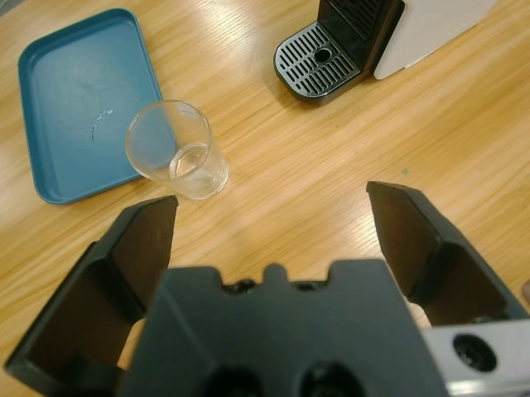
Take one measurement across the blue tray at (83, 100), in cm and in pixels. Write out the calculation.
True size ≈ 17.3 cm
Opposite edges: (24, 128), (158, 84)
Size in the image = √((158 − 24)² + (128 − 84)²) = 141 px
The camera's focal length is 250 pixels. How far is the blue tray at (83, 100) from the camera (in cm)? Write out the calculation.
Depth = focal length × true size ÷ size in the image = 250 × 17.3 ÷ 141 = 30.7 cm
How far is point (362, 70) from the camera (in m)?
0.269
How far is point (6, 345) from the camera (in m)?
0.261
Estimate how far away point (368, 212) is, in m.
0.270
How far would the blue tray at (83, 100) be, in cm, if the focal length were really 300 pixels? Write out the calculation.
Depth = focal length × true size ÷ size in the image = 300 × 17.3 ÷ 141 = 36.8 cm
